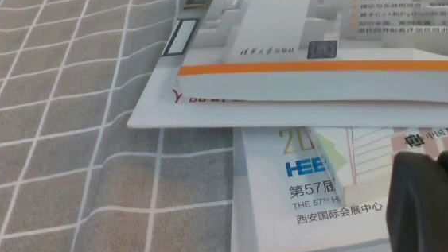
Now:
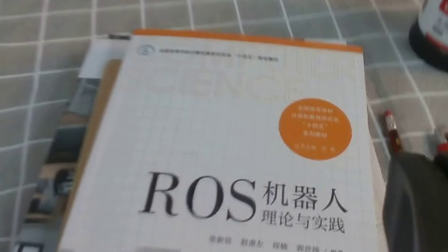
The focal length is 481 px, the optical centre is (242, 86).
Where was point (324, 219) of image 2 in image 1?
out of view
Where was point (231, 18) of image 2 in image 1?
out of view
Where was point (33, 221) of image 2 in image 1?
[191, 8]
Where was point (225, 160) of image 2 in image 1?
out of view
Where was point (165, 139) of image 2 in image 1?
out of view
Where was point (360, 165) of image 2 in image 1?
out of view
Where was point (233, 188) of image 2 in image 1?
out of view
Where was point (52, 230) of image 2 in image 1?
[205, 10]
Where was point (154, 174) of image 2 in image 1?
out of view
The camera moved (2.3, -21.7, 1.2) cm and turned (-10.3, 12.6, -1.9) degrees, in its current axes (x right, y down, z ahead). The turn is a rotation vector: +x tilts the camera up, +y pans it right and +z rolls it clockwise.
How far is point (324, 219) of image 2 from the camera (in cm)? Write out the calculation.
In image 1: out of view, so can't triangulate
Estimated depth: about 29.6 cm
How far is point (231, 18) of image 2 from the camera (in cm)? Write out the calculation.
In image 1: out of view, so can't triangulate
Estimated depth: about 49.1 cm
